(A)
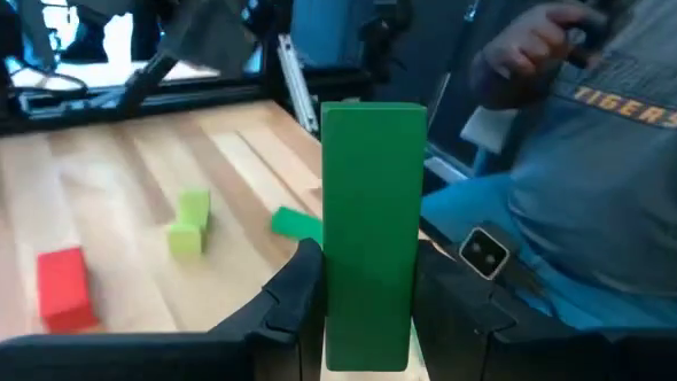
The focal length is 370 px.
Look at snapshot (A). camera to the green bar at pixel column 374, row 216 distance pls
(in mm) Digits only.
92
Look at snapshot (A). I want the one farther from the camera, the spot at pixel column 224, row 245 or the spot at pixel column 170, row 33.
spot at pixel column 224, row 245
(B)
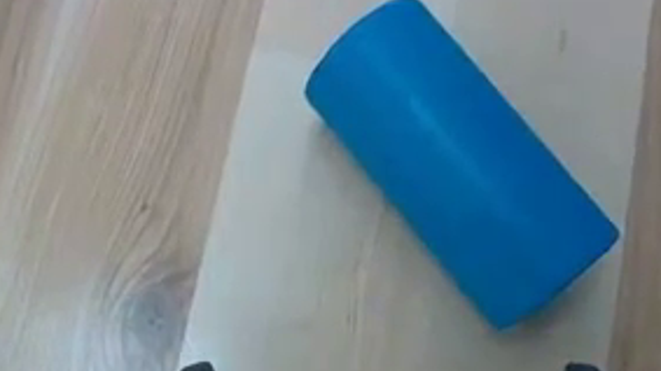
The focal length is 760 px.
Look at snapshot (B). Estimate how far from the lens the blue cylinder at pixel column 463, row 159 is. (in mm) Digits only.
138
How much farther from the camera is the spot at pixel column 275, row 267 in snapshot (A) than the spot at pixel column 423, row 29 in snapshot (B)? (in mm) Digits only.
207
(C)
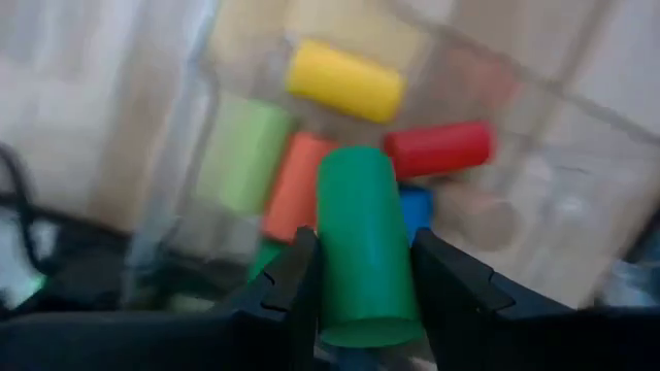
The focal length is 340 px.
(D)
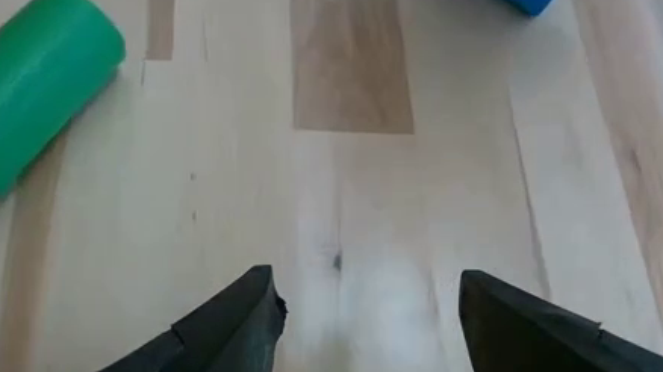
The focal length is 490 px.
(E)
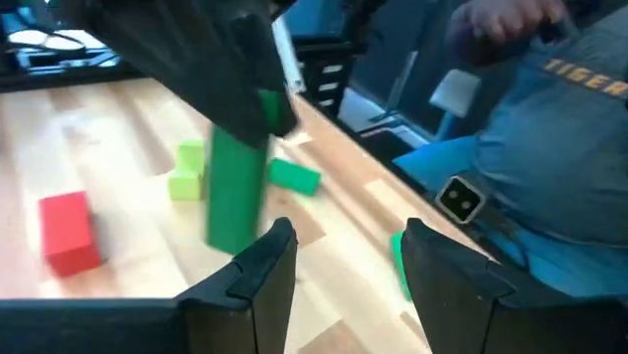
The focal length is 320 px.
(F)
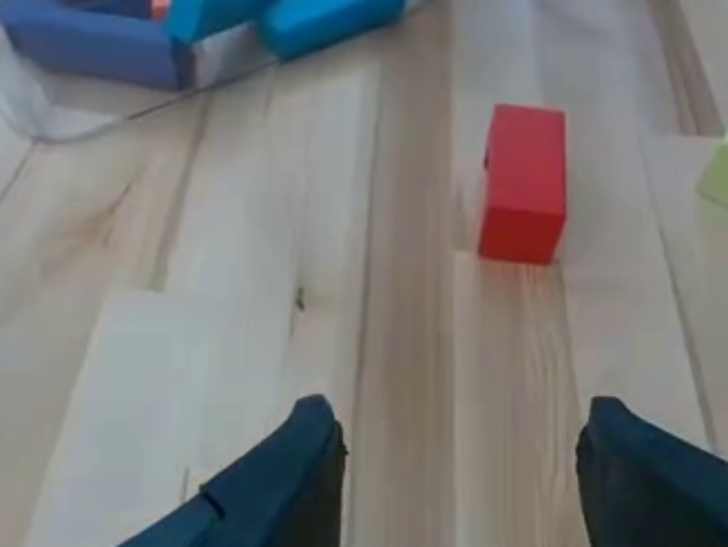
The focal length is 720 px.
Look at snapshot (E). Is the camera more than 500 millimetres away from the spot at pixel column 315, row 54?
yes
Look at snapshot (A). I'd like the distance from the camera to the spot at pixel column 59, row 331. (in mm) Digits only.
261
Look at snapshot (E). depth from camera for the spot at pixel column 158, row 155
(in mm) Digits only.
363
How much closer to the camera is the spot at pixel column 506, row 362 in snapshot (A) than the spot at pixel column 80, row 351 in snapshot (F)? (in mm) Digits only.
204
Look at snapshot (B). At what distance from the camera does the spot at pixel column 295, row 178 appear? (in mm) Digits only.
163
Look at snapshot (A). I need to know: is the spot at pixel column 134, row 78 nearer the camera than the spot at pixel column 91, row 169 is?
no
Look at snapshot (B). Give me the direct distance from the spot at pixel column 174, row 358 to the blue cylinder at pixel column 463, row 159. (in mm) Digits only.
69
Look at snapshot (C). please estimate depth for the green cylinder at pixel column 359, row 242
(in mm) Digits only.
97
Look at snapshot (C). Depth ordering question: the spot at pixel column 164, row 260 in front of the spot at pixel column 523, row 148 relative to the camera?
yes
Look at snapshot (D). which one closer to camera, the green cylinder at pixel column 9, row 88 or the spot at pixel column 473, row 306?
spot at pixel column 473, row 306
